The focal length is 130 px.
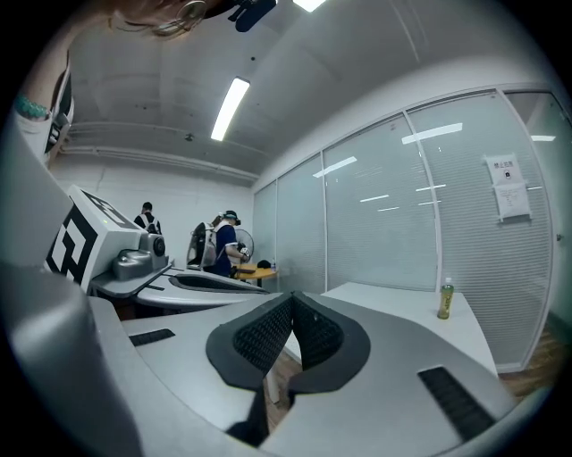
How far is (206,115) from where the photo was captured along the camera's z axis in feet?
6.38

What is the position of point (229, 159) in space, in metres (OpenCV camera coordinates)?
(-1.609, -1.842, 3.204)

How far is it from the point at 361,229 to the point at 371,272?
0.42 metres

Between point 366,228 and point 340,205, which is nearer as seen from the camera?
point 366,228

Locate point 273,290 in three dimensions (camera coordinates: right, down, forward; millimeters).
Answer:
(-306, 1163, 2368)

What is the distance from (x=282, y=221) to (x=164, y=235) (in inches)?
104.22

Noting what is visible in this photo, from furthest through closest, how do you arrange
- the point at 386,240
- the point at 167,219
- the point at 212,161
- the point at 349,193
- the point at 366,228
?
the point at 212,161 > the point at 167,219 > the point at 349,193 > the point at 366,228 > the point at 386,240

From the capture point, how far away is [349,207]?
1346mm

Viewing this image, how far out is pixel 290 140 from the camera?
2344mm

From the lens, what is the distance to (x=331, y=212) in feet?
5.00

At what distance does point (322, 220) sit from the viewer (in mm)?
1612

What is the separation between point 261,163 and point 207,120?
1618 mm

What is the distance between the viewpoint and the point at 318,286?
155.7 cm

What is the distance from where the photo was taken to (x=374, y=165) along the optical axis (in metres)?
1.14

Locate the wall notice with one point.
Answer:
(506, 188)

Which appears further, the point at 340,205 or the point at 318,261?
the point at 318,261

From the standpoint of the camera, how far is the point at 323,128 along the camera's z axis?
1.67 meters

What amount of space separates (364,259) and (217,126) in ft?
8.80
